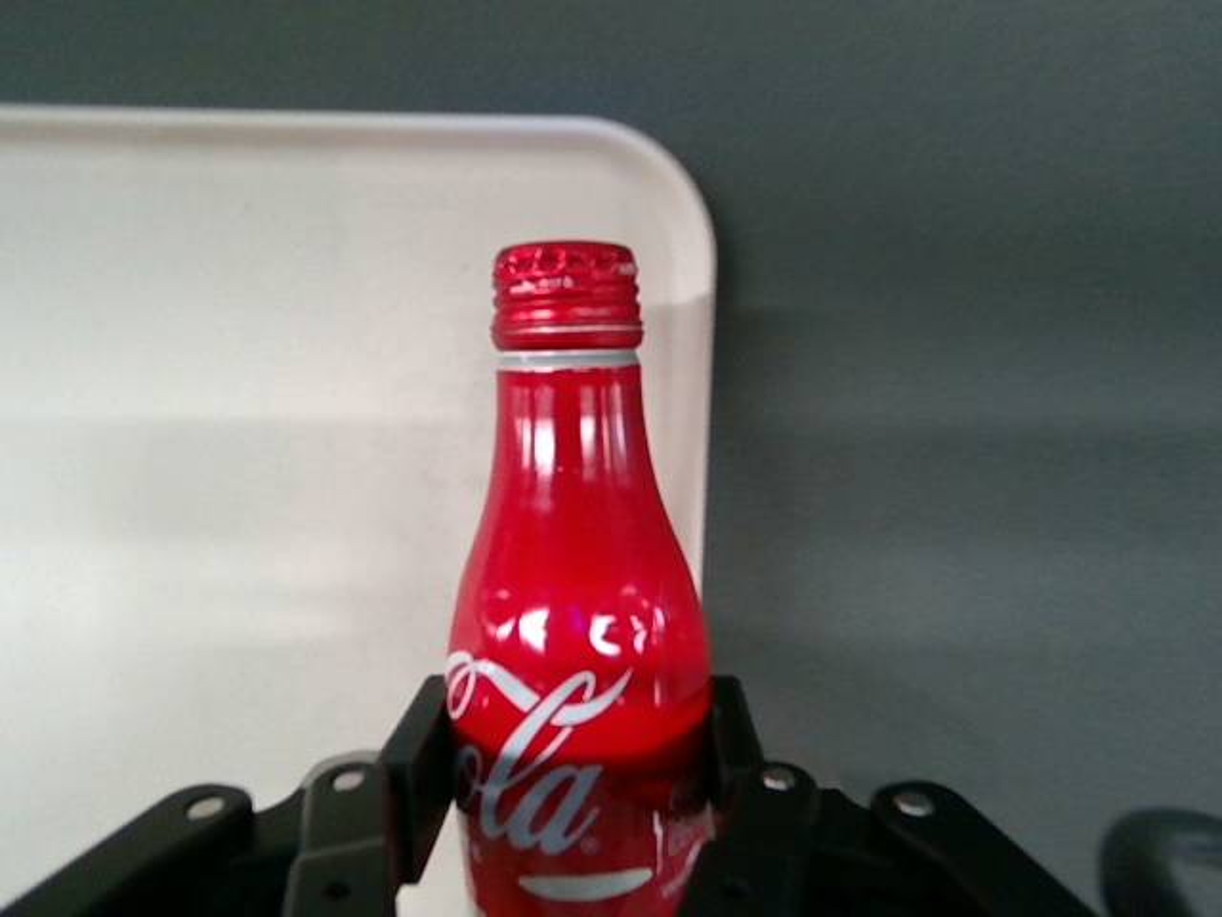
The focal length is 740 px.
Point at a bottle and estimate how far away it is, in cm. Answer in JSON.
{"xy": [579, 640], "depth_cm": 12.4}
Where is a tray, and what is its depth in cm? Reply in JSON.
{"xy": [249, 363], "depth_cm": 20.1}
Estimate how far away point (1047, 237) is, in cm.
19.4
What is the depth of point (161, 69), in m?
0.194
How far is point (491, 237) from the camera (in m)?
0.196
